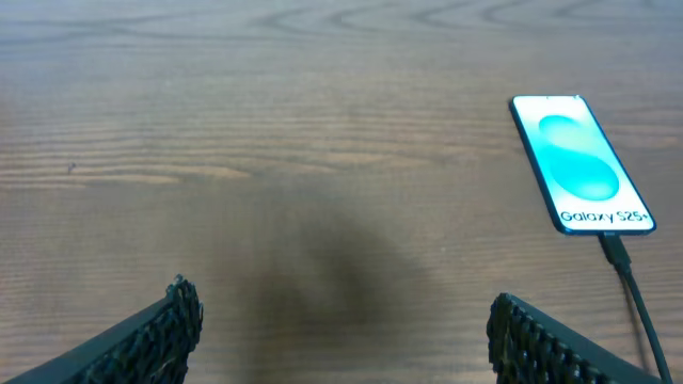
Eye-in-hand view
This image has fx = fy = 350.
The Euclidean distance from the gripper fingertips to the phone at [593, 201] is 277 millimeters.
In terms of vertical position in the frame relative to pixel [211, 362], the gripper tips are further up.
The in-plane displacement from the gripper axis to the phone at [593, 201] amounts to 204 millimeters to the right and 58 millimeters down.
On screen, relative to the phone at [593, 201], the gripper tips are lower.
